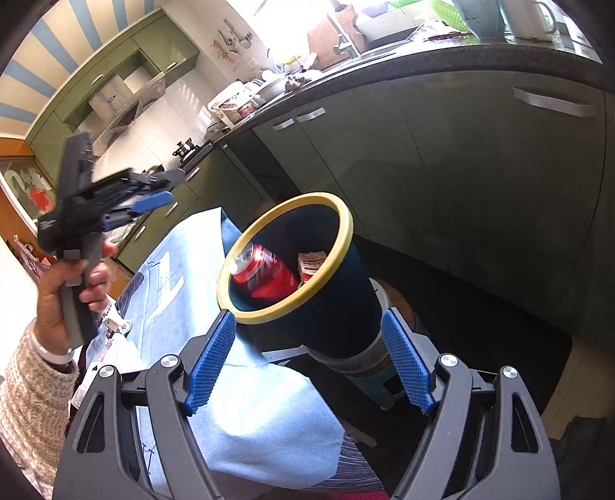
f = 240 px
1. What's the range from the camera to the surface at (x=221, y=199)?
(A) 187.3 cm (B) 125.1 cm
(A)
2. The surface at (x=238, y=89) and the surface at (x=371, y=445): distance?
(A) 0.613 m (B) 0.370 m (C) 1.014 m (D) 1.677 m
(D)
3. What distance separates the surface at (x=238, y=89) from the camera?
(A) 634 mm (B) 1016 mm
(B)
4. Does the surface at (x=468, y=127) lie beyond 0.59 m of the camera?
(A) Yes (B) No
(B)
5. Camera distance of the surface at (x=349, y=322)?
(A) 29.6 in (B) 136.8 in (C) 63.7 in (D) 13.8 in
(D)
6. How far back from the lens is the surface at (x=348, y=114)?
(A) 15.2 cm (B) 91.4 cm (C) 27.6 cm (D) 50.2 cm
(D)
